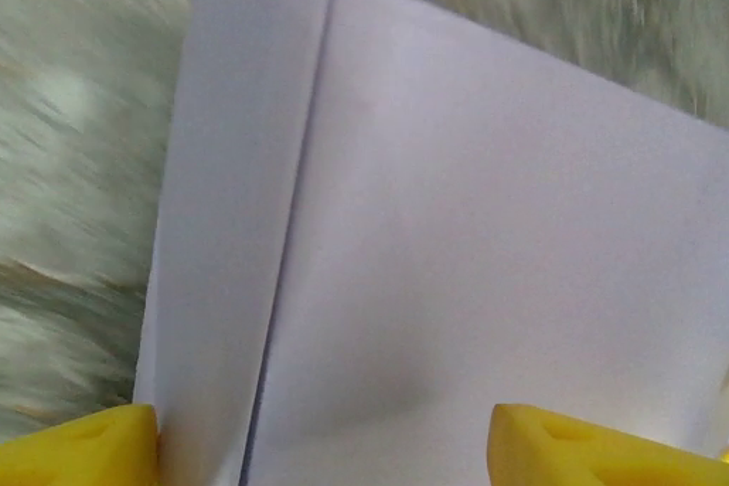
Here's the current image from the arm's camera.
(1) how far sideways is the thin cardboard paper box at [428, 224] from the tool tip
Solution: Right: 18 mm
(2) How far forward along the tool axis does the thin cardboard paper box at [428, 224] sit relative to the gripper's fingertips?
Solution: 18 mm
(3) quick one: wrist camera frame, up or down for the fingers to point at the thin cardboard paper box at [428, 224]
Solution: Up
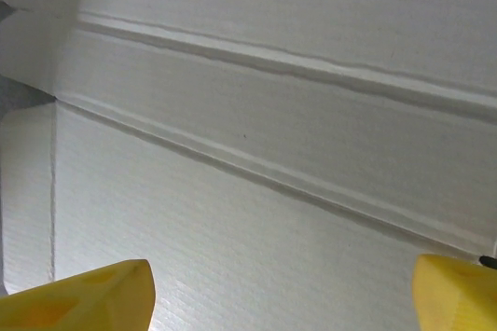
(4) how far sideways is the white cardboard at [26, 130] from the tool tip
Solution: Left: 140 mm
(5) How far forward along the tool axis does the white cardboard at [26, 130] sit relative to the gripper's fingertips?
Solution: 114 mm
